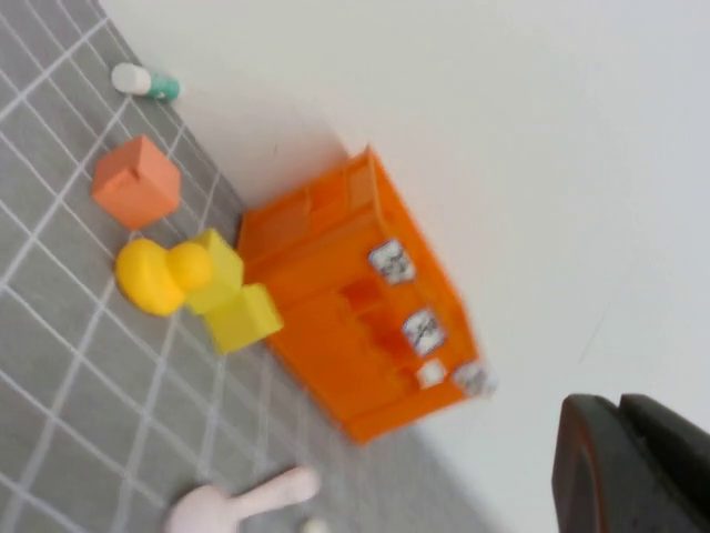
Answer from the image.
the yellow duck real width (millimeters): 52
